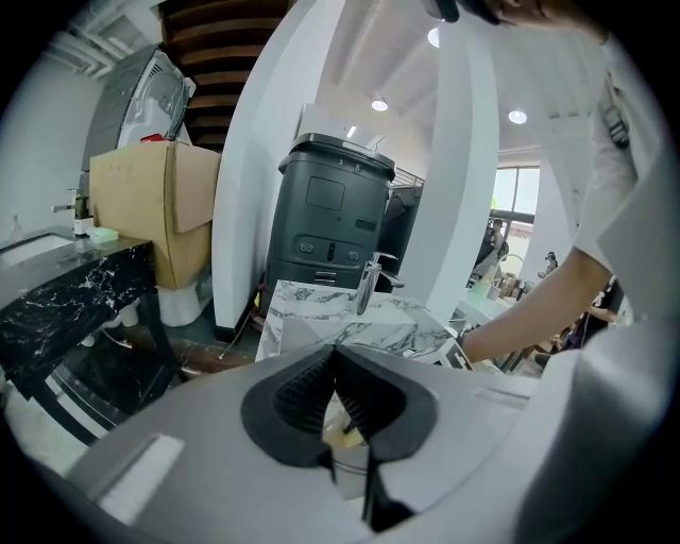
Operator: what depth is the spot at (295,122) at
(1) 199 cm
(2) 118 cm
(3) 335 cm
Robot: 2
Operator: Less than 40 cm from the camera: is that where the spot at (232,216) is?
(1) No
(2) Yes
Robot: 1
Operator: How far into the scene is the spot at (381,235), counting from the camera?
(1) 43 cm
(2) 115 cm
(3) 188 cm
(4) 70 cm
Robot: 2
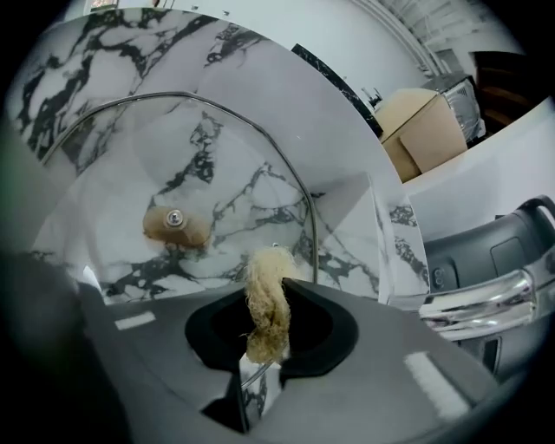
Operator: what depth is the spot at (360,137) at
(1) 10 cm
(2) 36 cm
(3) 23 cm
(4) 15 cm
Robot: 4
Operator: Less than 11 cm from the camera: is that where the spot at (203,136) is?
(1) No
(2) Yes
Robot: 1
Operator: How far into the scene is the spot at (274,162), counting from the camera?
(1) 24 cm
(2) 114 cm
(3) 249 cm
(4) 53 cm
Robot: 1
